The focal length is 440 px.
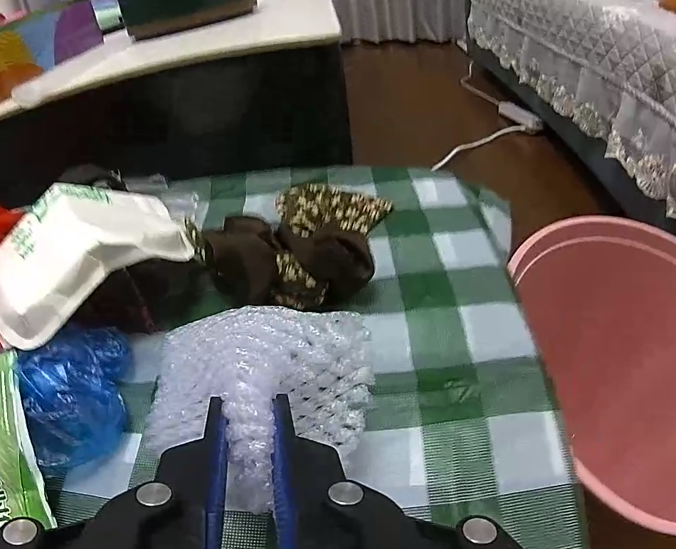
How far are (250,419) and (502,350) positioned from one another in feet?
0.413

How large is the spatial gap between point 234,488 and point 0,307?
0.146 metres

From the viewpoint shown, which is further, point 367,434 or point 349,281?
point 349,281

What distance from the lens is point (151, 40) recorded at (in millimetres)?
347

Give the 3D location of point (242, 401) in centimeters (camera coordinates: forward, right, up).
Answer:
(10.5, -2.4, -3.2)

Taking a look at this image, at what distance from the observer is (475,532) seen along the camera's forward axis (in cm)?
6.6

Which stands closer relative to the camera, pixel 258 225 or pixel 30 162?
pixel 258 225

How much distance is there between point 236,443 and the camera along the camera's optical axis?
10.0 cm

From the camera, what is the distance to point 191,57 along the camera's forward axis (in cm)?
25.2

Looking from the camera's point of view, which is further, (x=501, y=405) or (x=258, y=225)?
(x=258, y=225)

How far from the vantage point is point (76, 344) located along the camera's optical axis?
16.5 centimetres

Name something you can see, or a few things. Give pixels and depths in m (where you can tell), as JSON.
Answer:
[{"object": "blue bag", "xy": [74, 395], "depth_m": 0.146}, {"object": "white foam box", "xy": [77, 267], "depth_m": 0.161}, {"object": "grey sofa", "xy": [640, 53]}, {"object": "white foam fruit net", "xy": [270, 366]}, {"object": "pink basin", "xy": [654, 380]}, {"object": "brown patterned wrapper", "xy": [291, 252], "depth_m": 0.188}]

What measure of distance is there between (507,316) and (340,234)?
0.291 feet

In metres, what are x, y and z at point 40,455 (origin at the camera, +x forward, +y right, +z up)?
(0.132, -0.115, -0.072)

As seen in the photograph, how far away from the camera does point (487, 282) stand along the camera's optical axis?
0.711 ft

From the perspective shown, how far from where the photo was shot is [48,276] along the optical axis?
159 millimetres

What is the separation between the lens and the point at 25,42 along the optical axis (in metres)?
0.307
